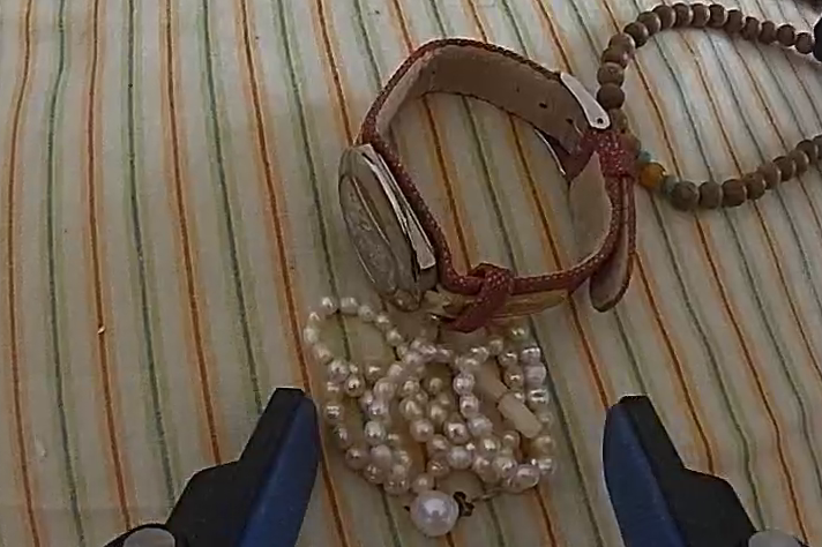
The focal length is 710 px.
From this photo, how wide is the watch at (403,248)?
Options: 0.03 meters | 0.11 meters | 0.21 meters | 0.06 meters
=> 0.06 meters
Camera distance of the striped cloth at (37,238)?
Options: 0.08 meters | 0.03 meters | 0.05 meters | 0.13 meters
=> 0.13 meters
